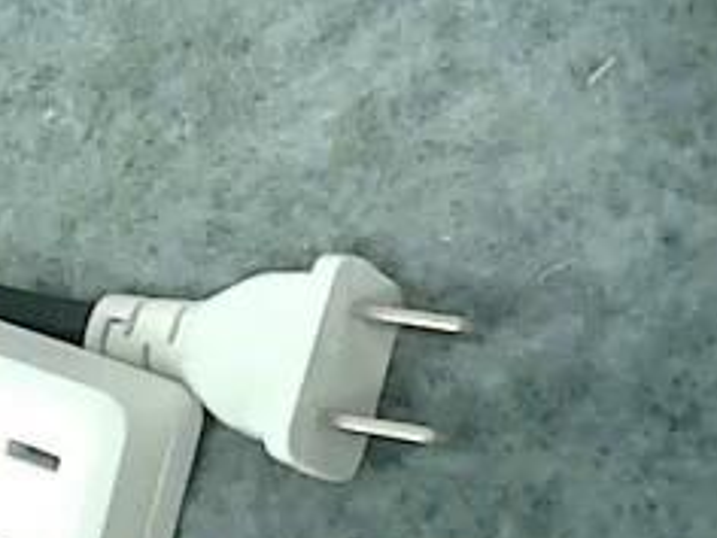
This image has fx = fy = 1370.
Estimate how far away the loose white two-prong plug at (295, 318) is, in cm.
15.2
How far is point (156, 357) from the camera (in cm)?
16.2
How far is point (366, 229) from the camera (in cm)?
16.5
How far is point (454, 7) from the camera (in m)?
0.17
